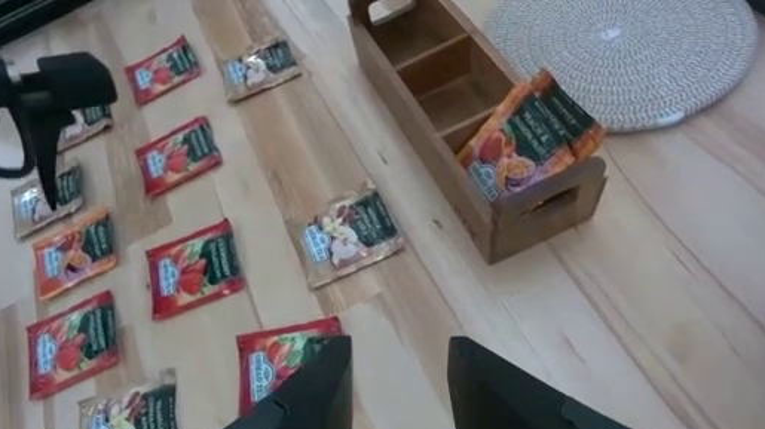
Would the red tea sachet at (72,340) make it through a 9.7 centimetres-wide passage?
Yes.
